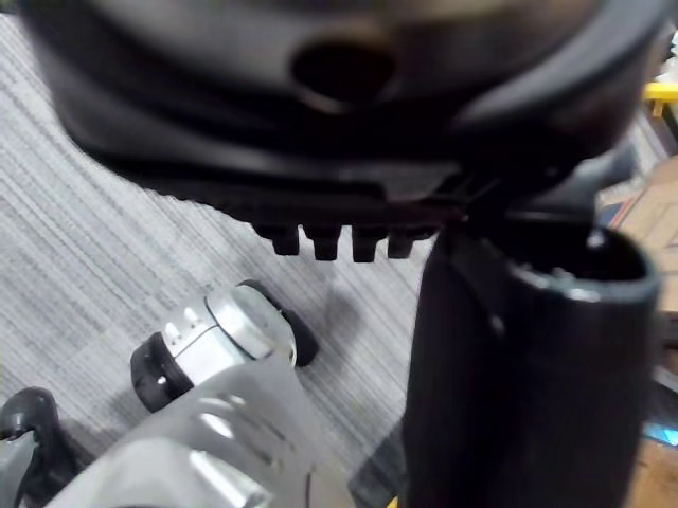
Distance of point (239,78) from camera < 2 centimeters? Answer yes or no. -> no
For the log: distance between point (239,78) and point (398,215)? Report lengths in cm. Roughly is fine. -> 4 centimeters
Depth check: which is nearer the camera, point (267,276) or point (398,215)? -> point (398,215)
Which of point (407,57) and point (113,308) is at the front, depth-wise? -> point (407,57)
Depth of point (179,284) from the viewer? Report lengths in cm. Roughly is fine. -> 52 centimeters
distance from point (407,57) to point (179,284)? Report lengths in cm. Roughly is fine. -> 56 centimeters
